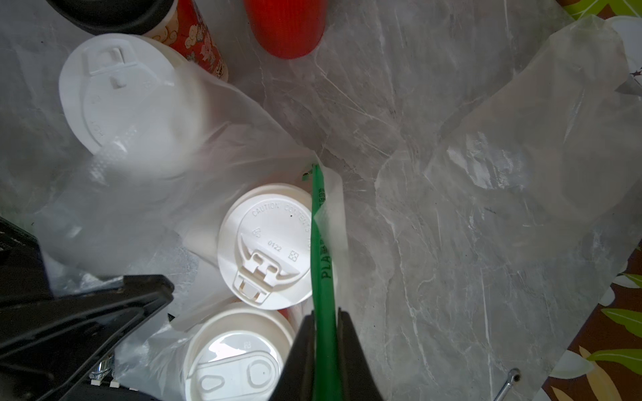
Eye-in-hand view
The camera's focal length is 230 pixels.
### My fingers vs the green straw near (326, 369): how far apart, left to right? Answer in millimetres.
Just about 2 millimetres to the right.

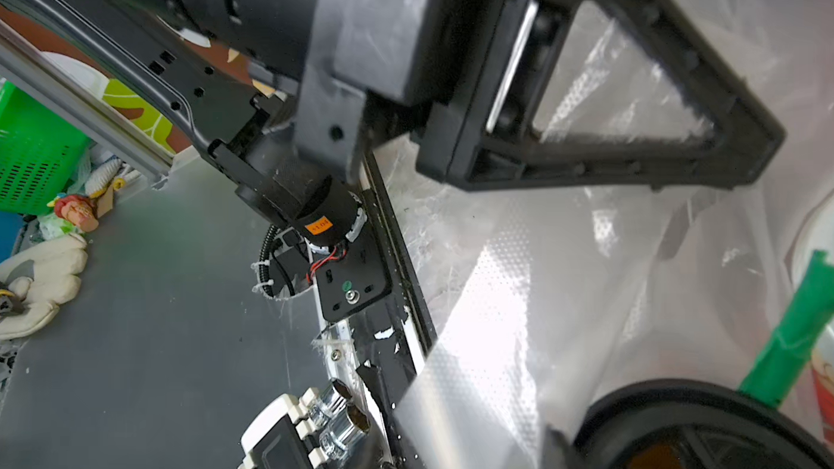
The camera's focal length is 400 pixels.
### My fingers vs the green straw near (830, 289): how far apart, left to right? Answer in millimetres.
Just about 78 millimetres to the right.

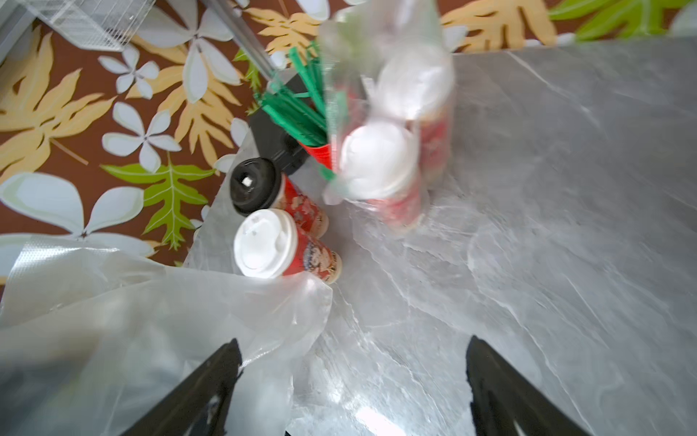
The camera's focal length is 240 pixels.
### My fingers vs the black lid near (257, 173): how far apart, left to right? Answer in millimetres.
Just about 129 millimetres to the left.

